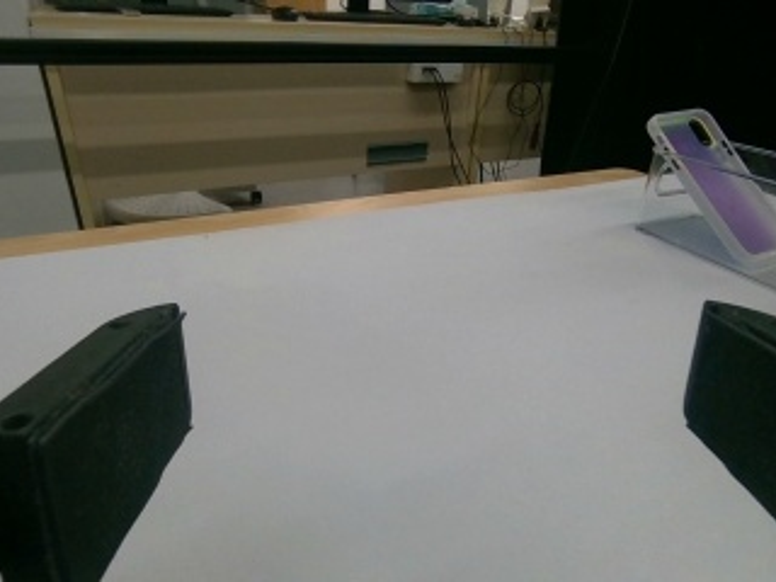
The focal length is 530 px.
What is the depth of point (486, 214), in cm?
49.1
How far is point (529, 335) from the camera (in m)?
0.309
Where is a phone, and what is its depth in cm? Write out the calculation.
Location: (687, 134)
Opposite edges: (672, 113), (771, 262)
Size in pixels = sqrt((771 - 672)**2 + (262 - 113)**2) = 179 px
Real size ~ 15.2 cm
Depth = focal length * real size / size in pixels = 530 * 15.2 / 179 = 45.0 cm
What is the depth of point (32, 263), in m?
0.365
